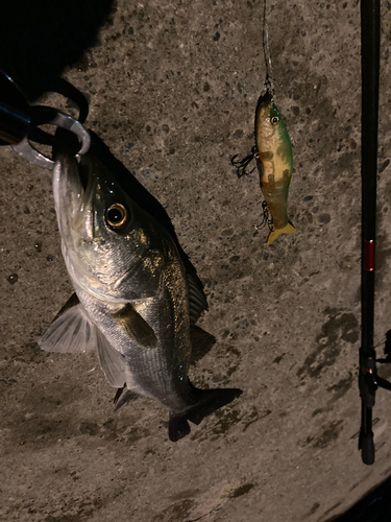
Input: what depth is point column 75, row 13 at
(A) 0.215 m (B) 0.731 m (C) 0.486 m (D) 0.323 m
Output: D
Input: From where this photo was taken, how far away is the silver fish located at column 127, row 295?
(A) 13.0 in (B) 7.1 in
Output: A
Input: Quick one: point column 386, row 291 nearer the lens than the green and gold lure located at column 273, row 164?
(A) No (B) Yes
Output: A
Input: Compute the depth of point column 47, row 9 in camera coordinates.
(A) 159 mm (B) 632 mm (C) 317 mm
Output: C
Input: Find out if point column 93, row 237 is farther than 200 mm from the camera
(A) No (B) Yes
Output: B
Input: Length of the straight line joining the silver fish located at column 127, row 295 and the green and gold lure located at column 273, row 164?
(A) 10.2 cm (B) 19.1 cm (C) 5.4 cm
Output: B
